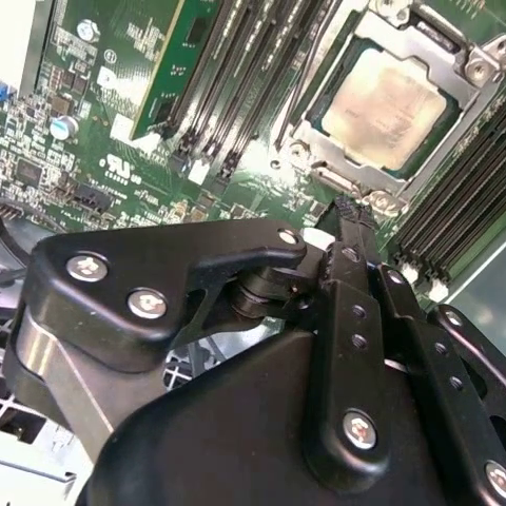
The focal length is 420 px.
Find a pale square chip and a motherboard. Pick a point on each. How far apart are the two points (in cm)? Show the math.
Pale square chip: pixel (385, 110), depth: about 17.7 cm
Motherboard: pixel (88, 127), depth: about 19.0 cm
Gap in the image plane: about 13.4 cm
Depth gap = 19.0 - 17.7 = 1.3 cm
Distance = sqrt(gap in the image plane^2 + depth gap^2) = sqrt(13.4^2 + 1.3^2) = 13.5 cm
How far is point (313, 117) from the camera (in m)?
0.182
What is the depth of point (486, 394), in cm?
10.2
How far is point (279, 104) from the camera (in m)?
0.182
